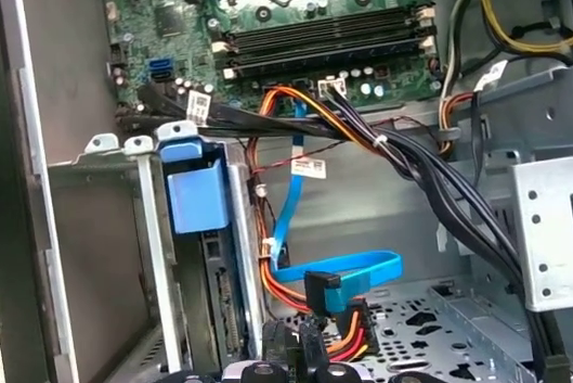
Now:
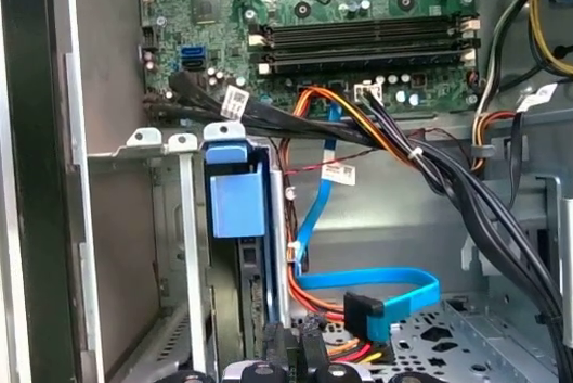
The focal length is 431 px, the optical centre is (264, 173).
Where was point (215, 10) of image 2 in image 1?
[179, 22]
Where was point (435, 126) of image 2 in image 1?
[403, 114]
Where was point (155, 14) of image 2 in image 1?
[122, 31]
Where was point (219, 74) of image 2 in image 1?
[187, 83]
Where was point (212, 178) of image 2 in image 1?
[170, 176]
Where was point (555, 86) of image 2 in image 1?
[505, 63]
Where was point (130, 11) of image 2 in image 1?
[97, 30]
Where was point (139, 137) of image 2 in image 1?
[97, 143]
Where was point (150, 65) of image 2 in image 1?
[119, 81]
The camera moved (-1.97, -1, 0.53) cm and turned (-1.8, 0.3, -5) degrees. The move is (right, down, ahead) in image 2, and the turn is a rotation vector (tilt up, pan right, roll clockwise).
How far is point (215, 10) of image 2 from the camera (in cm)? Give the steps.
Match in image 1: (179, 22)
Lens distortion: small
Corrected for the turn = (179, 22) rotated by (1.8, -0.3, 5) degrees = (190, -1)
Disparity in x = 190 − 215 = -25 px
Pixels from centre = 190 − 264 = -74 px
Depth = (focal length × move right − pixels from centre × move ahead) ÷ disparity = (431 × (-1.97) − (-74) × 0.53) ÷ (-25) = (-849.07 − (-39.22)) ÷ (-25) = -809.85 ÷ (-25) = 32.4 cm
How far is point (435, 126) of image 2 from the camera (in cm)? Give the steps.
Match in image 1: (403, 114)
Lens distortion: small
Corrected for the turn = (403, 114) rotated by (1.8, -0.3, 5) degrees = (406, 113)
Disparity in x = 406 − 435 = -29 px
Pixels from centre = 406 − 264 = 142 px
Depth = (focal length × move right − pixels from centre × move ahead) ÷ disparity = (431 × (-1.97) − 142 × 0.53) ÷ (-29) = (-849.07 − 75.26) ÷ (-29) = -924.33 ÷ (-29) = 31.9 cm
